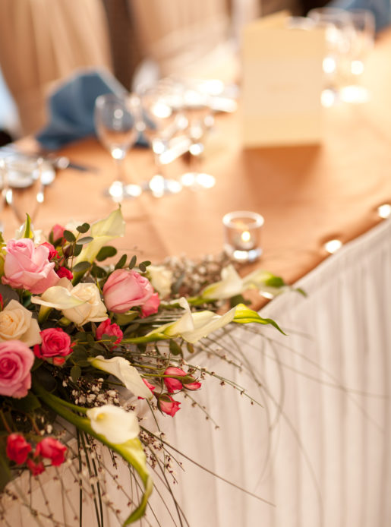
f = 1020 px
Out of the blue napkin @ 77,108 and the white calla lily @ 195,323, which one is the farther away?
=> the blue napkin
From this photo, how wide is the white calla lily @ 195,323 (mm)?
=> 45 millimeters
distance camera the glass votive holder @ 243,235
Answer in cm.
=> 132.9 centimeters
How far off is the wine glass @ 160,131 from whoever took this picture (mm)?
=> 1526 millimeters
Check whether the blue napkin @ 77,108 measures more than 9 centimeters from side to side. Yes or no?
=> yes
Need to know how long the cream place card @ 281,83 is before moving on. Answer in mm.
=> 211 millimeters
